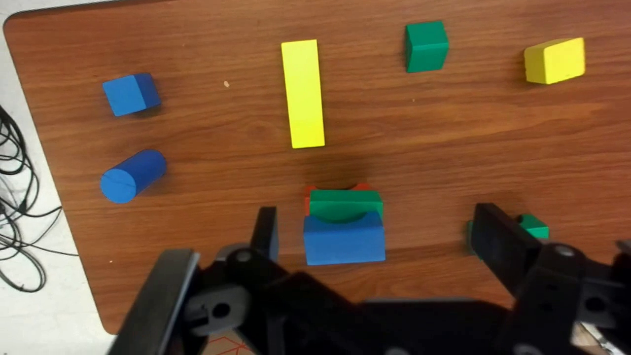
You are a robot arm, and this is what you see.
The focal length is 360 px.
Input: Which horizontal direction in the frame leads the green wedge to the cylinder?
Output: Left
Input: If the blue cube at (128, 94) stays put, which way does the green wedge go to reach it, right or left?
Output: Left
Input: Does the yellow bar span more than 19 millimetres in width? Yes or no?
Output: Yes
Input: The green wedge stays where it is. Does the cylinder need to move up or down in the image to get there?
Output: Up
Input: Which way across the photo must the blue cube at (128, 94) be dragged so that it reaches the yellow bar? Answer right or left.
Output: Right
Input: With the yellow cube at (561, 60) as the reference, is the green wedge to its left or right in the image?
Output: Left
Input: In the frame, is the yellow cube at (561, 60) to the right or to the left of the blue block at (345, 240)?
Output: Right
